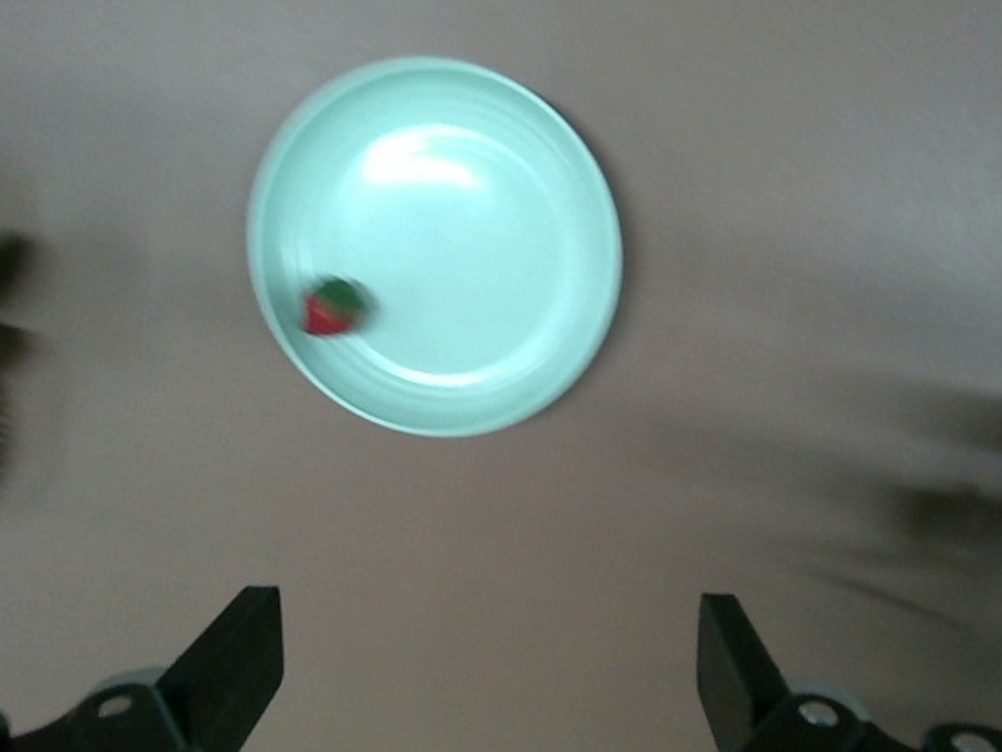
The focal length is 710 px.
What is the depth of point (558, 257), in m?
0.38
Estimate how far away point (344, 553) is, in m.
0.46
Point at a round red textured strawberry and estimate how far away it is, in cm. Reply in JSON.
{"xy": [333, 310], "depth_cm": 38.5}
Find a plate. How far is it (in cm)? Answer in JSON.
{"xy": [423, 182], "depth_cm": 38.5}
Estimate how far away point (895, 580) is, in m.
0.42
